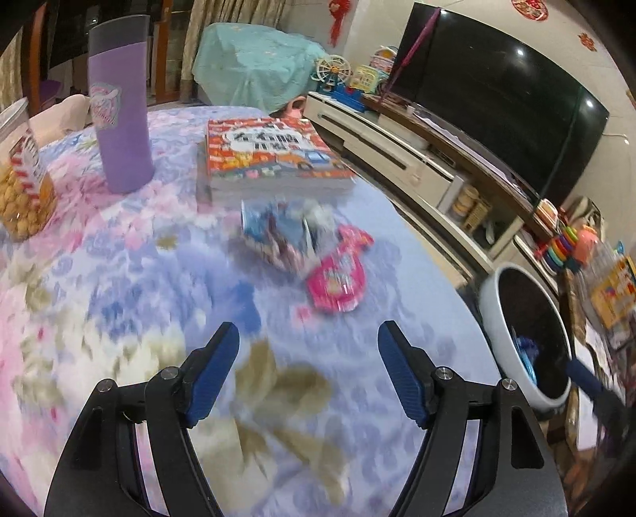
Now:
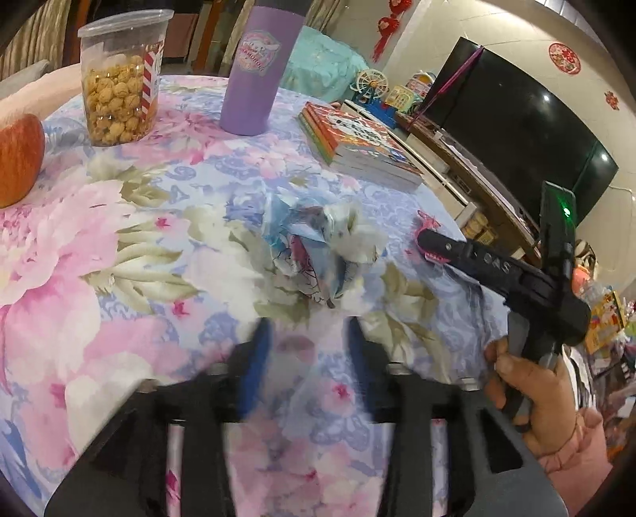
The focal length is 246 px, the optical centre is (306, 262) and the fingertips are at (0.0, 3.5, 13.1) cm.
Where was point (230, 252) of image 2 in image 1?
[81, 360]
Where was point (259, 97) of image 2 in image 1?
[128, 147]
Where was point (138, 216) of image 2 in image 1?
[28, 328]
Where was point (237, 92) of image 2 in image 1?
[106, 151]
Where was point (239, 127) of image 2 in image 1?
[124, 183]
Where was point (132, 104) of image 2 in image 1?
[22, 203]
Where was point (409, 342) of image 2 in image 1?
[270, 454]
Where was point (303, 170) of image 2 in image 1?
[173, 224]
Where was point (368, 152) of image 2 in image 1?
[260, 172]
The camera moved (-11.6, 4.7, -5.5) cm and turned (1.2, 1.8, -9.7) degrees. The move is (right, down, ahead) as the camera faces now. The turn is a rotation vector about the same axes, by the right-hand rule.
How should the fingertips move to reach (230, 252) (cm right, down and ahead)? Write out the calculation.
In image 1: (81, 360)
Lens distortion: too large to triangulate
Depth ≈ 15.2 cm
Right of the camera = (x − centre x) × depth / focal length = (230 − 306) × 15.2 / 246 = -4.7 cm
Down from the camera = (y − centre y) × depth / focal length = (252 − 262) × 15.2 / 246 = -0.6 cm
Offset = (right, down, depth) − fingertips = (-4.7, -0.6, 15.2) − (0.0, 3.5, 13.1) = (-4.7, -4.1, 2.1) cm
Between the fingers? no
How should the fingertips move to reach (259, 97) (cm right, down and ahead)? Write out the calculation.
In image 1: (128, 147)
Lens distortion: too large to triangulate
Depth ≈ 23.2 cm
Right of the camera ≈ -5.4 cm
Down from the camera ≈ -18.9 cm
Offset = (right, down, depth) − fingertips = (-5.4, -18.9, 23.2) − (0.0, 3.5, 13.1) = (-5.4, -22.4, 10.1) cm
Between the fingers? no
